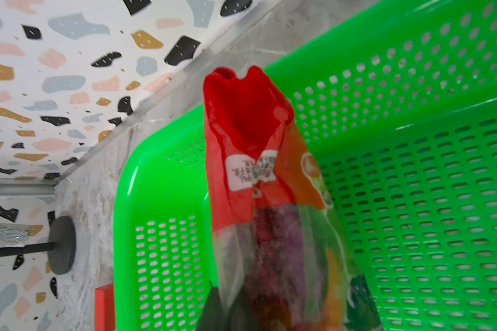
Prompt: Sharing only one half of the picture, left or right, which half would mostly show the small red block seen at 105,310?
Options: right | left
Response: left

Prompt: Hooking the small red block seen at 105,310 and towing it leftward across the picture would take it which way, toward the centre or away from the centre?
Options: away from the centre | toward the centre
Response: away from the centre

